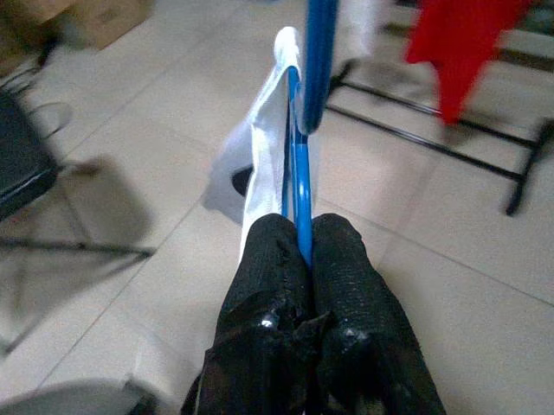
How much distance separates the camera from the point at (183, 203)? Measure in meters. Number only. 1.023
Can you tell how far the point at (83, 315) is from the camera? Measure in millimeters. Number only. 905
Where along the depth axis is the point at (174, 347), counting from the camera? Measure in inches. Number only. 32.3
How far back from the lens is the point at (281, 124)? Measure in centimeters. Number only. 13.7
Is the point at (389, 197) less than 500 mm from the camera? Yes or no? No.
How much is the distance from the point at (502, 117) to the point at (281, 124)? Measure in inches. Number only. 44.2
